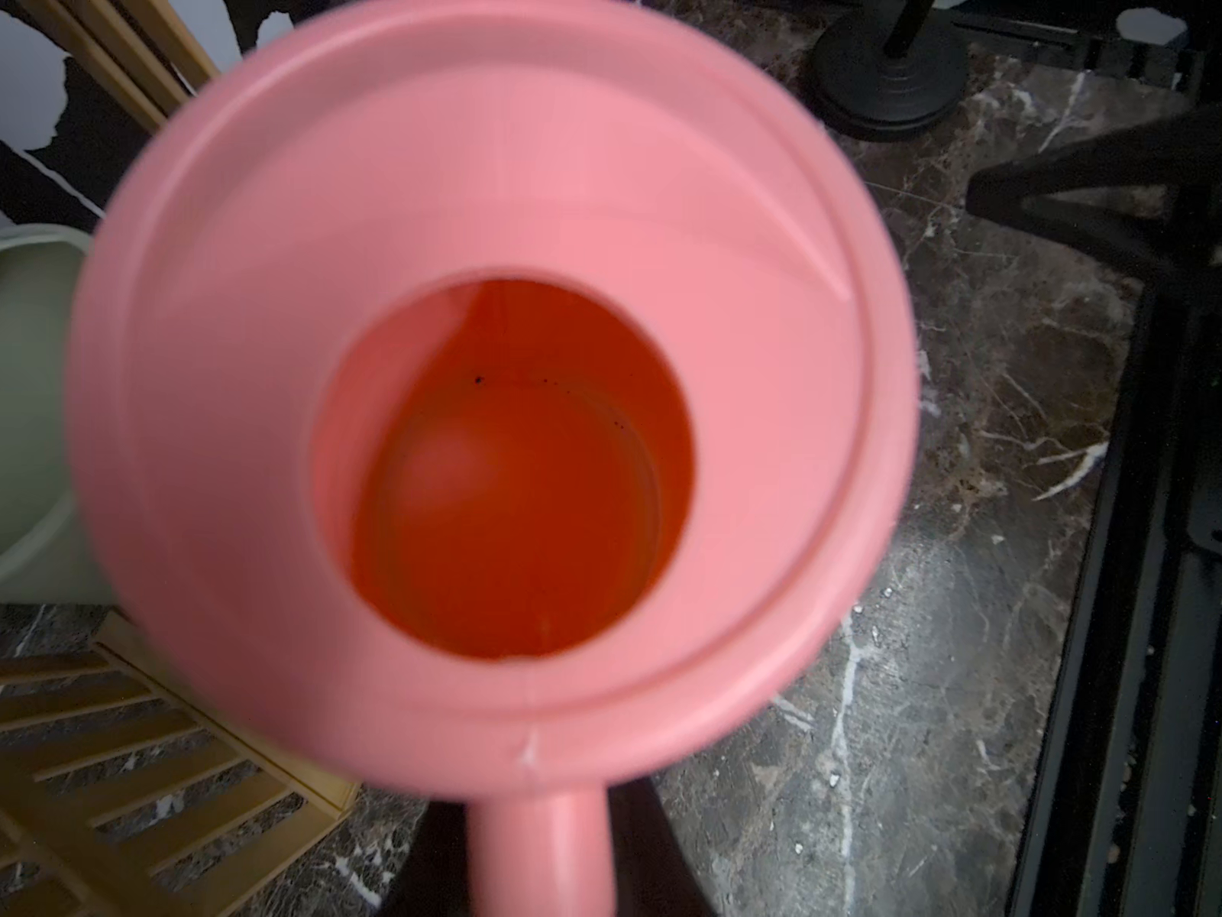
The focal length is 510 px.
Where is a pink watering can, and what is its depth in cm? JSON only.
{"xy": [460, 199], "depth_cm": 5.7}
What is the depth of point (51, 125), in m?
0.37
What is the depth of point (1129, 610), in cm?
29.5
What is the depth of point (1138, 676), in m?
0.29
